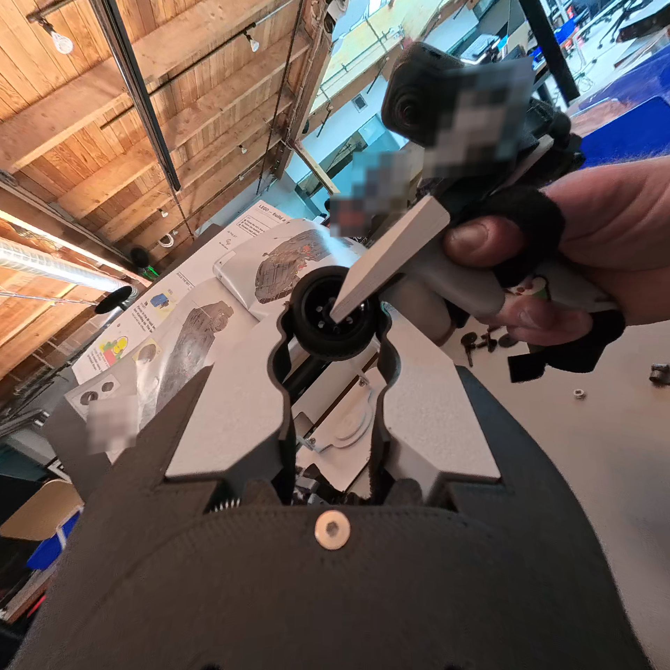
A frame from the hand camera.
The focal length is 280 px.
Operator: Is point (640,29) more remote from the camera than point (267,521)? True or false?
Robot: True.
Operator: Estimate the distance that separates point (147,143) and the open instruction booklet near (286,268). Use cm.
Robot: 497.2 cm or so.
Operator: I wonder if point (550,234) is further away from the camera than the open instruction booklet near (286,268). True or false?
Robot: False.
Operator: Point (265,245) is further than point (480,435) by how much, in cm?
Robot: The gap is 35.6 cm.
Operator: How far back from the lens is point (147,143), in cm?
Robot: About 384.9 cm.
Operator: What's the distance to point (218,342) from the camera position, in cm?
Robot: Around 36.1 cm.
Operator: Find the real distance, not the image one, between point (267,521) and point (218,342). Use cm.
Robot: I get 34.1 cm.
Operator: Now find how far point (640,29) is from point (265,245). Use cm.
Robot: My estimate is 174.5 cm.
